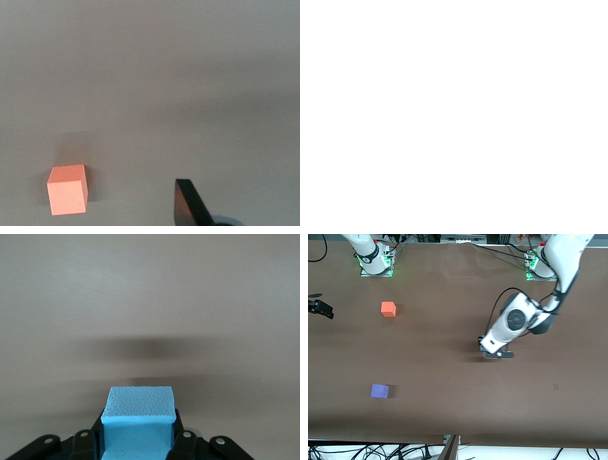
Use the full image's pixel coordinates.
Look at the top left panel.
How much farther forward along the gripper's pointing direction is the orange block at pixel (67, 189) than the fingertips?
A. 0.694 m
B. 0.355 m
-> B. 0.355 m
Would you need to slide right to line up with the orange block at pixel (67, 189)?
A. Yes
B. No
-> B. No
